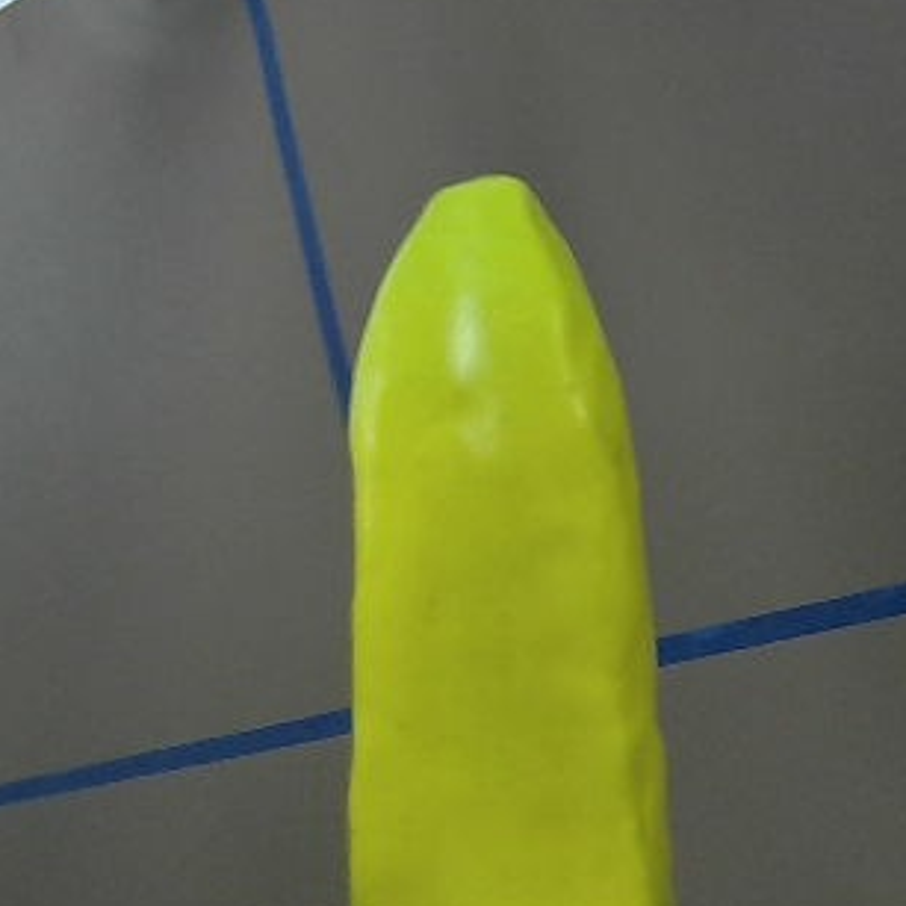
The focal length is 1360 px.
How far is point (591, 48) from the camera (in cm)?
54.5
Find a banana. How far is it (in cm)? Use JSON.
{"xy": [506, 810], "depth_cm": 14.2}
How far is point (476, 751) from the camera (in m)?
0.144
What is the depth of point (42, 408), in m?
0.688
